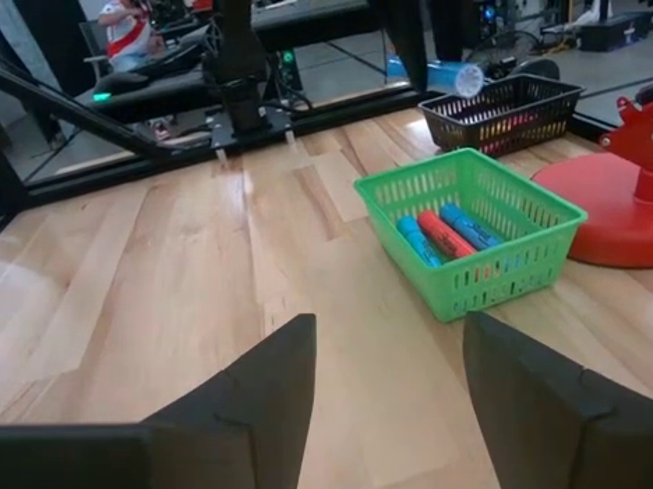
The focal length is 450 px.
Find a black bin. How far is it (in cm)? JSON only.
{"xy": [514, 117], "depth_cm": 48.5}
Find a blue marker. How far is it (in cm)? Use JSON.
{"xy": [476, 236], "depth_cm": 35.3}
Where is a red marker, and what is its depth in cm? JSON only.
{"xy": [445, 237], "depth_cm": 36.1}
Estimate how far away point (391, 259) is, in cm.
38.1
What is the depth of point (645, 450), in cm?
5.1
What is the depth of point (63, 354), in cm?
35.7
